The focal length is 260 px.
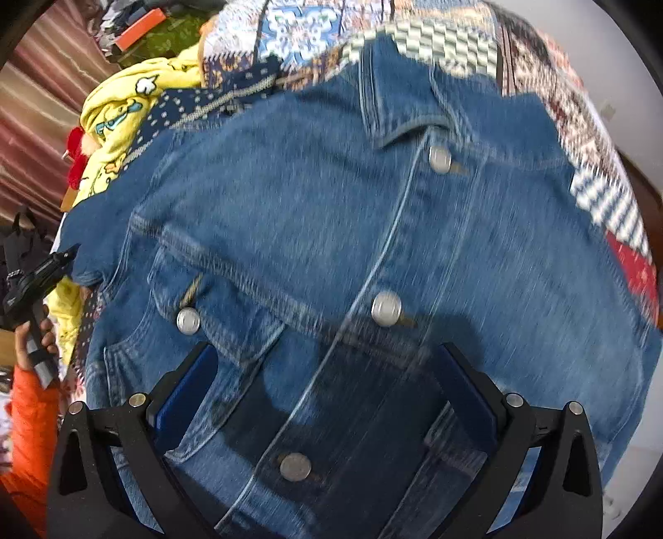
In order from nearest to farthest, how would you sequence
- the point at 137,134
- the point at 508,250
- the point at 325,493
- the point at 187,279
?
the point at 325,493, the point at 508,250, the point at 187,279, the point at 137,134

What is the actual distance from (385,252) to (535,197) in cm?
11.9

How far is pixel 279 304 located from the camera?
13.6 cm

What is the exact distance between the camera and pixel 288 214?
5.95 inches

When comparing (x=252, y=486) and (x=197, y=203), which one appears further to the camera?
(x=197, y=203)

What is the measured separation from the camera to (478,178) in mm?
131

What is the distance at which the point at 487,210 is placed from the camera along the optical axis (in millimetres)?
129

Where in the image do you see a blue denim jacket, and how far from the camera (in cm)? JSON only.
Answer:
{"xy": [331, 231], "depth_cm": 14.2}

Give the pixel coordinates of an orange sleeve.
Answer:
(29, 414)

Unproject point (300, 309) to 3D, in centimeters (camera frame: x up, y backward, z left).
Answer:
(-1.8, -13.3, 1.2)

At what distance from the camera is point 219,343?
138 millimetres

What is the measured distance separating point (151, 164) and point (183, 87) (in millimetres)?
228

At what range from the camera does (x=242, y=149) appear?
6.68 inches

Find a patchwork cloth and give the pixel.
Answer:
(414,37)

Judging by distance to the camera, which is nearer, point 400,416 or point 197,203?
point 400,416

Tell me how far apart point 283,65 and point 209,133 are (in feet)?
0.756

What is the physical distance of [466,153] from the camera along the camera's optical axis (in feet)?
0.436

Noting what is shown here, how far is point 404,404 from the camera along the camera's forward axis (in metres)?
0.113

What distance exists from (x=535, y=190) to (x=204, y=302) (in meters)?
0.235

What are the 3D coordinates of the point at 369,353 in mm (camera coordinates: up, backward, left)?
(-39, -123, -23)
